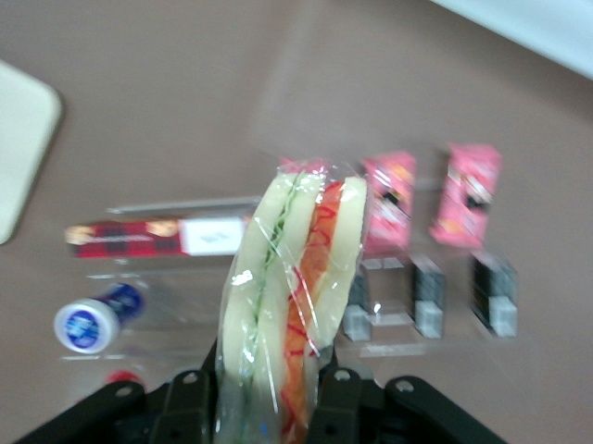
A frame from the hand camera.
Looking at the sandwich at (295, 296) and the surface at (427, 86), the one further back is the surface at (427, 86).
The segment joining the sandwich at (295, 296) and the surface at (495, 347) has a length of 497 millimeters.
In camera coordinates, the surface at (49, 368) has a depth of 574 millimeters.
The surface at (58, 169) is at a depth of 537 millimeters.
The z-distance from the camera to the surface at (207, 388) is 107 millimeters.
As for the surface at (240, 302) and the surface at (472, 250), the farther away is the surface at (472, 250).
